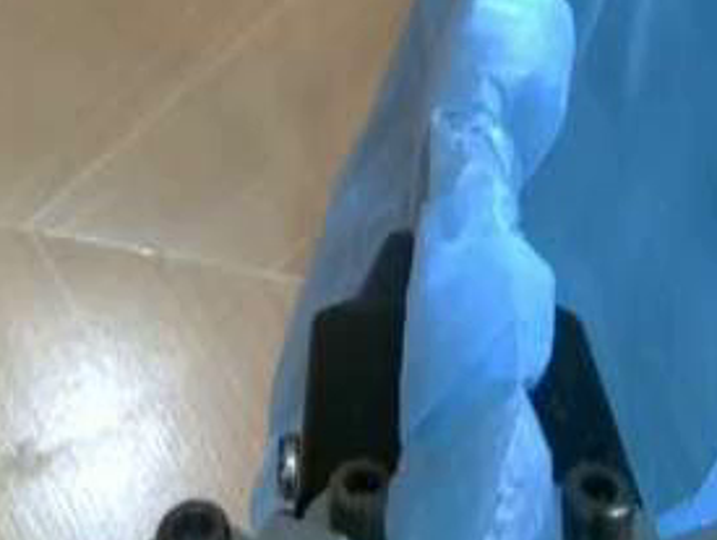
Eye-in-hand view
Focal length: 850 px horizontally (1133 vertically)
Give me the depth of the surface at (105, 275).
Around 26.5 in.
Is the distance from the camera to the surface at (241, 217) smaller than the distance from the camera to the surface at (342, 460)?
No.
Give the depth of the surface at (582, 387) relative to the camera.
Around 4.2 in.
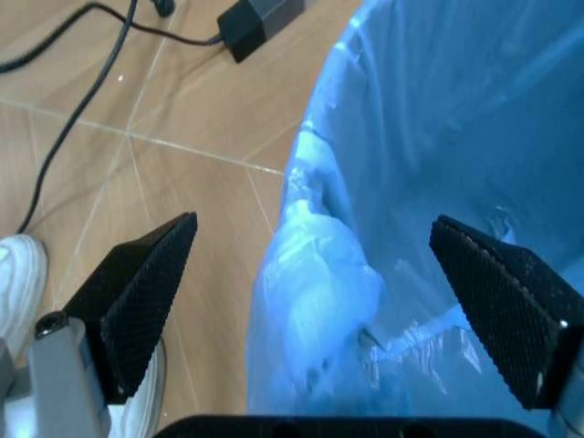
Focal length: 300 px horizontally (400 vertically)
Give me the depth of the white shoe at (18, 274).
Around 14.0 in.
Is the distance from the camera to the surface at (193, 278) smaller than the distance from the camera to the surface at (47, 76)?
Yes.
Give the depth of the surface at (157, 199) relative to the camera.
Around 15.5 in.
